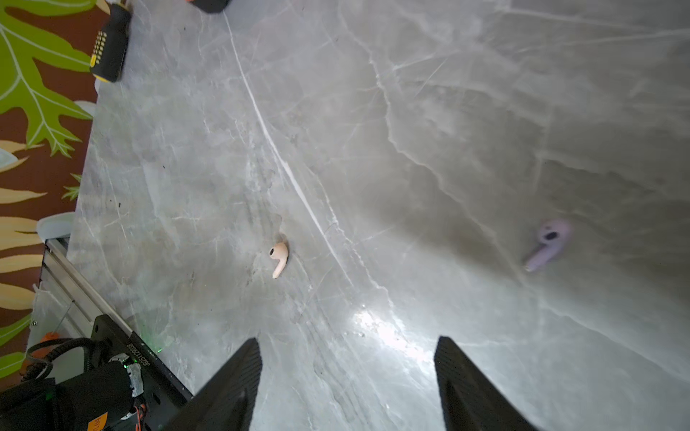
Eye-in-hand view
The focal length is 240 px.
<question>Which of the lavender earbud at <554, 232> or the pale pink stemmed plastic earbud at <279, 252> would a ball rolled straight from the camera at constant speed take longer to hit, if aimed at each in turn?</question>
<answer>The pale pink stemmed plastic earbud</answer>
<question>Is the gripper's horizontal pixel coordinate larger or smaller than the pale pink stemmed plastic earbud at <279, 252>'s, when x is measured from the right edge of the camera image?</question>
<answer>Smaller</answer>
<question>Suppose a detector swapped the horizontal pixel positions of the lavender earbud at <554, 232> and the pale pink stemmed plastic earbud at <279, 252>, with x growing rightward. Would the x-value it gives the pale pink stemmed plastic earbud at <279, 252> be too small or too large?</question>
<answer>Too large</answer>
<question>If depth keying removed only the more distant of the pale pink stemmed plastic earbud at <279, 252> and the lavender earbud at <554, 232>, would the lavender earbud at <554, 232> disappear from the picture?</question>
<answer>No</answer>
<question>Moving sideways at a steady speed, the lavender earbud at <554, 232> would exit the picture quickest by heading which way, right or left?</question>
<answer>Right</answer>
